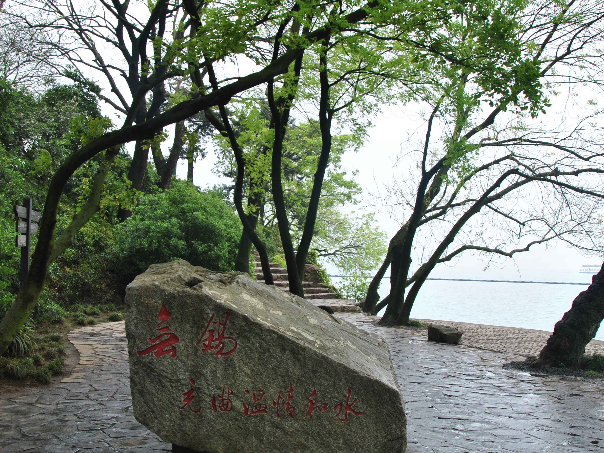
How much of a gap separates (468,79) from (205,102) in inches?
207

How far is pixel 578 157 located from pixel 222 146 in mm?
9141

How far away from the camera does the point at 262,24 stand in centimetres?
661

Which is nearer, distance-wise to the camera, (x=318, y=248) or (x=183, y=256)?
(x=183, y=256)

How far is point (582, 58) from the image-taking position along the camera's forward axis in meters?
11.0

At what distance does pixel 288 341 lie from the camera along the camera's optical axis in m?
3.74

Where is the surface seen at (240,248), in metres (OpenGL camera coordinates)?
(-1.69, -0.60, -13.95)

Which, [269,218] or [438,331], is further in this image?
[269,218]

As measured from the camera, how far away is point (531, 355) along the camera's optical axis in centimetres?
966

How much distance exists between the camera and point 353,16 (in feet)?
19.1

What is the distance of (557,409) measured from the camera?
5979mm

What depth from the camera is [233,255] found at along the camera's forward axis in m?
15.2

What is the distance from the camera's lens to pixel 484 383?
7181mm

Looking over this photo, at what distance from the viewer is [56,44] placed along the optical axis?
634 inches

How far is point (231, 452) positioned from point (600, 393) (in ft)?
17.9

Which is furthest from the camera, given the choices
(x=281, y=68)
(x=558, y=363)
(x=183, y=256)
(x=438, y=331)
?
(x=183, y=256)

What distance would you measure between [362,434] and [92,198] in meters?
4.64

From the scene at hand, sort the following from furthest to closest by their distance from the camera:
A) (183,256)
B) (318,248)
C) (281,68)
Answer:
(318,248)
(183,256)
(281,68)

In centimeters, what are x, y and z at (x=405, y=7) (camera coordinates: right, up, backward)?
(106, 227, -534)

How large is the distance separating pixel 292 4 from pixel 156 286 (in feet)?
16.5

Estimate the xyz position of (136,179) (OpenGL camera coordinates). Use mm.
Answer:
(-5383, 1524, -16460)

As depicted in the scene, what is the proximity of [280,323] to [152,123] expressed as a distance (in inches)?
110

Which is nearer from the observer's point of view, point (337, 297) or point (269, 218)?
point (337, 297)
